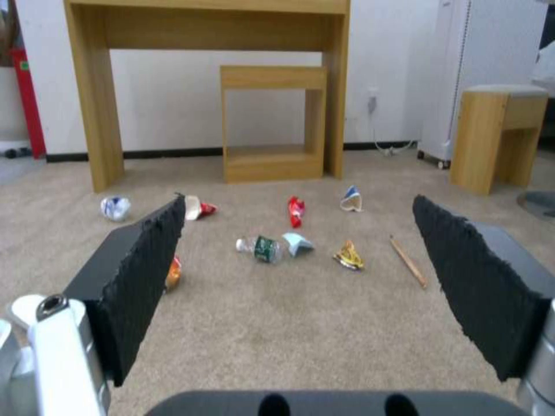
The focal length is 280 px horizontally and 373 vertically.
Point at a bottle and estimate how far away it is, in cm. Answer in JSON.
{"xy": [265, 249], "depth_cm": 90.5}
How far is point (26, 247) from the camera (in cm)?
100.5
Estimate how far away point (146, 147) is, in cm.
205.8
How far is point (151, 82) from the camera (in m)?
1.976
